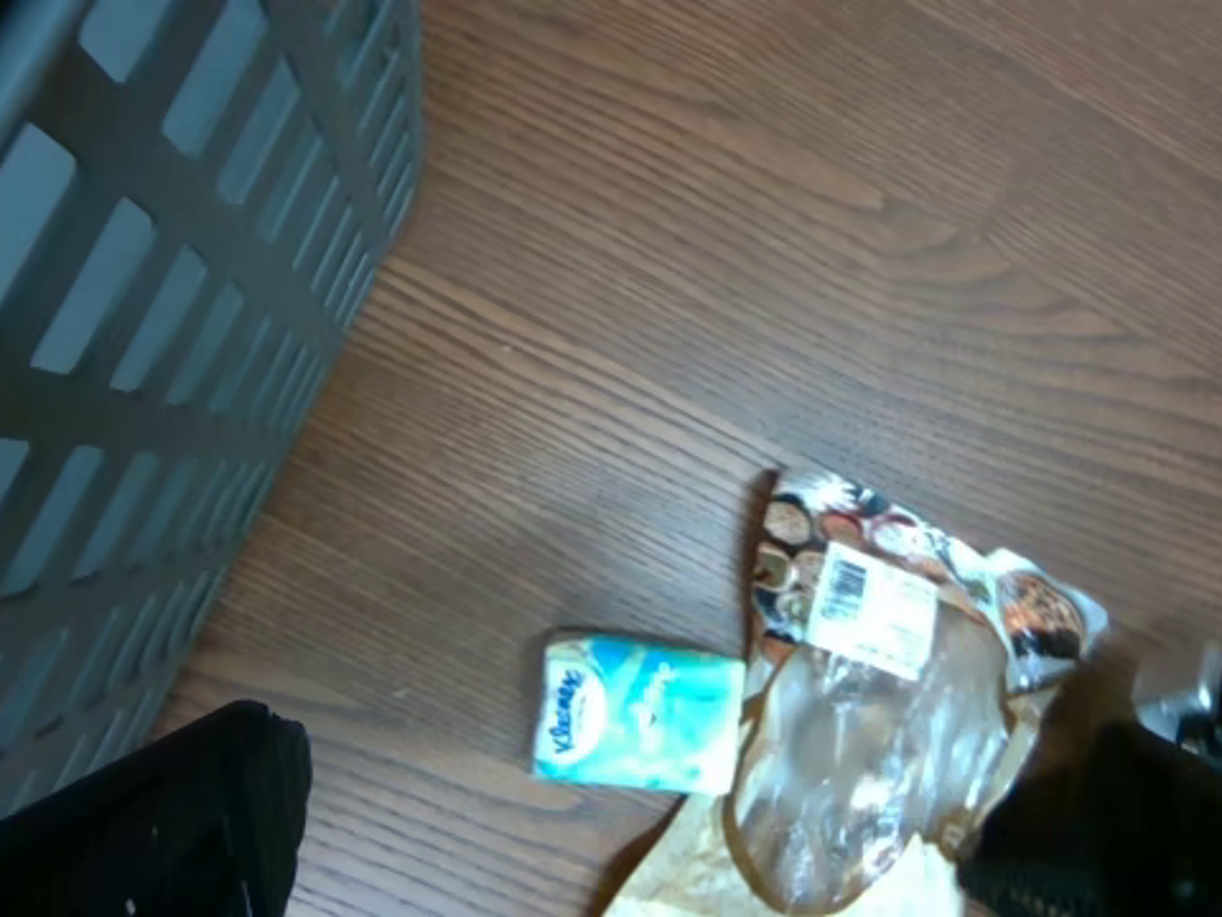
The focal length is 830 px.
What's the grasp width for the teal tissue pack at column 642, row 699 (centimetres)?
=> I'd estimate 7.3 centimetres.
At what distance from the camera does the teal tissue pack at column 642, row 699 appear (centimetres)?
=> Around 30.8 centimetres.
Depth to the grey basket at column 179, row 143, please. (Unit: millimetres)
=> Roughly 129 millimetres.
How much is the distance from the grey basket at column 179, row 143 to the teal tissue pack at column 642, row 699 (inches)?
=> approx 9.3 inches
